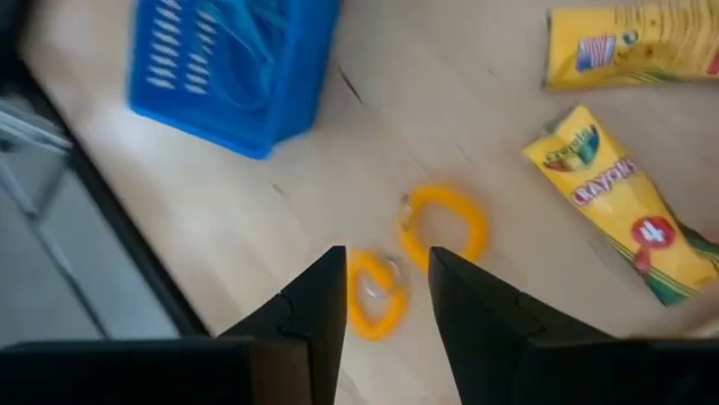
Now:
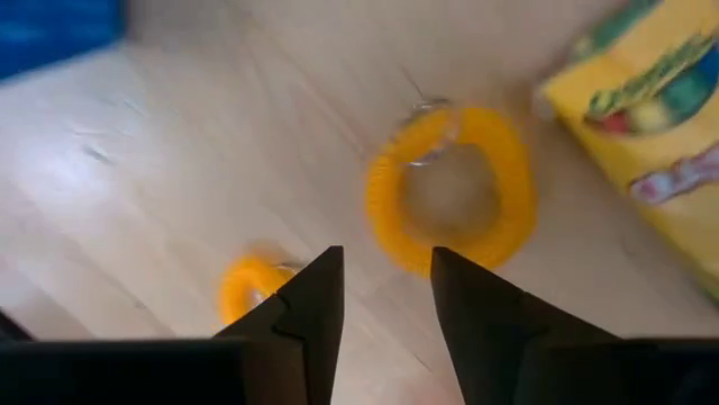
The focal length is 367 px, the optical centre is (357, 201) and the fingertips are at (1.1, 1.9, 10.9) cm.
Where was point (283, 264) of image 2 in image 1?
[389, 259]
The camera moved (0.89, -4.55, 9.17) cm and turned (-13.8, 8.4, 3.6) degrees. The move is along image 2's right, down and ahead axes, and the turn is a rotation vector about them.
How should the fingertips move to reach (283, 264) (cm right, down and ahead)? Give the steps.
Match in image 1: (389, 259)
Lens distortion: small
Corrected for the turn = (389, 259) rotated by (13.8, -8.4, -3.6) degrees = (336, 170)
Parallax in y = 170 - 264 = -94 px
Pixels from centre = 170 - 201 = -31 px
Depth = (focal length * move down - pixels from centre * move ahead) / parallax = (367 * (-4.55) - (-31) * 9.17) / (-94) = (-1669.85 - (-284.27)) / (-94) = -1385.58 / (-94) = 14.7 cm
Right of the camera = (x - centre x) * depth / focal length = (283 - 357) * 14.7 / 367 = -3.0 cm
Down from the camera = (y - centre y) * depth / focal length = (264 - 201) * 14.7 / 367 = 2.5 cm
From the fingertips = (right, down, depth) - fingertips = (-3.0, 2.5, 14.7) - (1.1, 1.9, 10.9) = (-4.1, 0.6, 3.8) cm
Between the fingers? no
